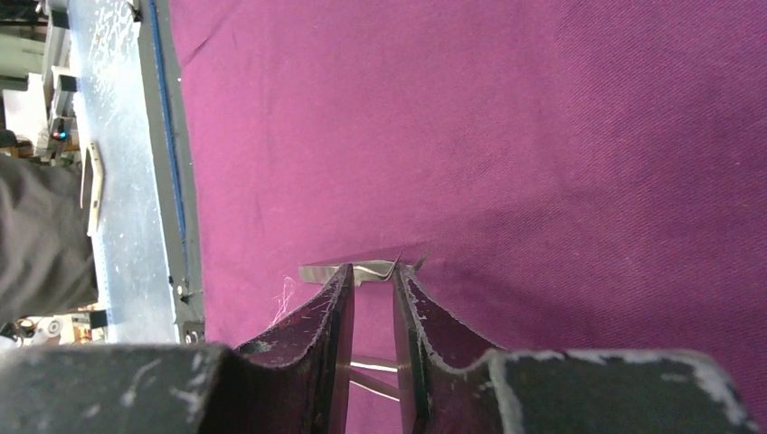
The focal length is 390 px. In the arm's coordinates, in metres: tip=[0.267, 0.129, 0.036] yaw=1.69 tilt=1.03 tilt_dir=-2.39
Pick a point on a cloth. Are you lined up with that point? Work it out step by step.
Cloth: at (520, 136)
Going straight down, the gripper lands at: (412, 264)
Gap right in the image ≈ 0.046 m
Gap up in the image ≈ 0.050 m
Image right, in the arm's axes = (cos(yaw), sin(yaw)) = (cos(1.69), sin(1.69)) = (-0.119, 0.993)
Image up, in the arm's axes = (-sin(yaw), cos(yaw)) = (-0.993, -0.119)
Move = gap right * image right + gap up * image up = 0.046 * (-0.119, 0.993) + 0.050 * (-0.993, -0.119) = (-0.055, 0.040) m
Target = tip + move = (0.267, 0.129) + (-0.055, 0.040) = (0.212, 0.169) m
Length of the move = sqrt((-0.055)^2 + 0.040^2) = 0.068 m
Lined up (within 0.02 m)? 0.068 >= 0.02, so no
